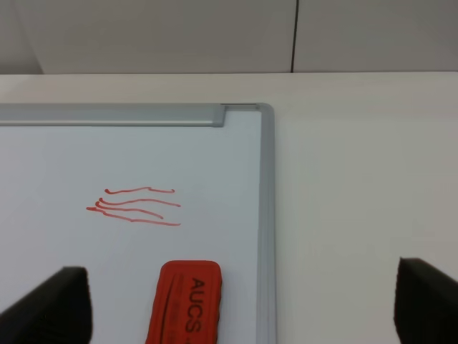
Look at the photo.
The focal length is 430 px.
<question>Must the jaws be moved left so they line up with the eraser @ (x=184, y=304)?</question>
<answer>Yes.</answer>
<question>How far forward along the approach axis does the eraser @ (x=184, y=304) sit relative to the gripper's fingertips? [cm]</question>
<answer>Roughly 21.3cm.</answer>
